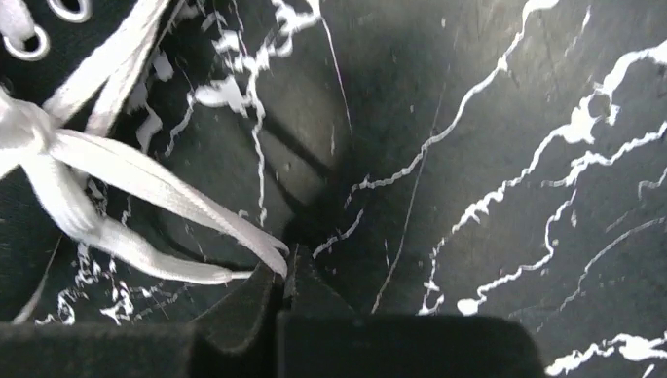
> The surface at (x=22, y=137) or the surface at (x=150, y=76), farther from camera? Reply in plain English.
Between the surface at (x=22, y=137) and the surface at (x=150, y=76), the more distant from the lens is the surface at (x=150, y=76).
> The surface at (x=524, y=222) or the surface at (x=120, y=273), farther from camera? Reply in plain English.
Between the surface at (x=524, y=222) and the surface at (x=120, y=273), the more distant from the lens is the surface at (x=120, y=273).
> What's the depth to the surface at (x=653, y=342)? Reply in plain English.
The surface at (x=653, y=342) has a depth from the camera of 14.4 centimetres.
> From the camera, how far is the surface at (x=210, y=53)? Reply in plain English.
In this image, the depth of the surface at (x=210, y=53) is roughly 13.7 centimetres.
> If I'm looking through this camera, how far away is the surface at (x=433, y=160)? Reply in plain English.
The surface at (x=433, y=160) lies at roughly 13.7 centimetres from the camera.
